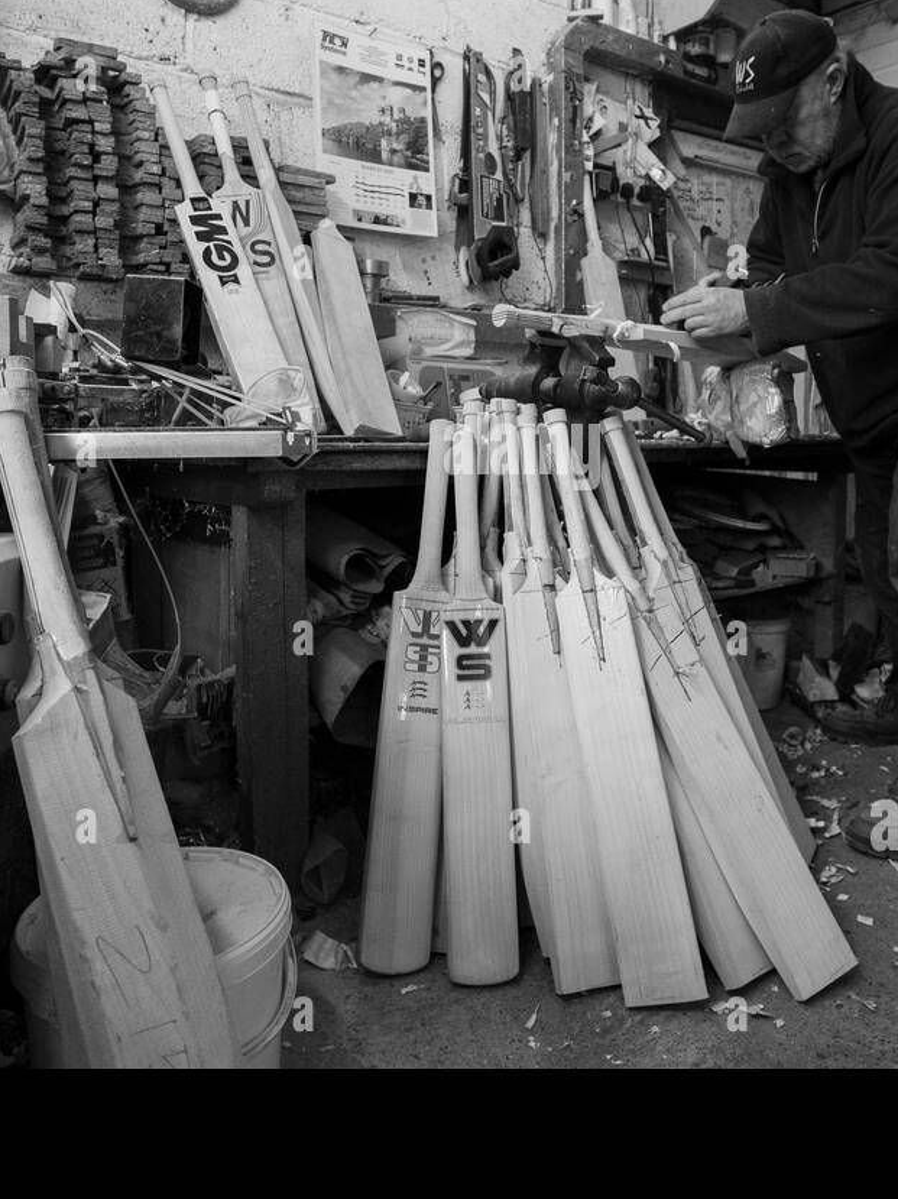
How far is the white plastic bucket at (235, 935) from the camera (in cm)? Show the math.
Opposite edges: (9, 957), (296, 957)
Real size ≈ 35.8 cm
Size in pixels = 296 - 9 = 287 px
Focal length ≈ 860 px
Depth = focal length * real size / size in pixels = 860 * 35.8 / 287 = 107.3 cm
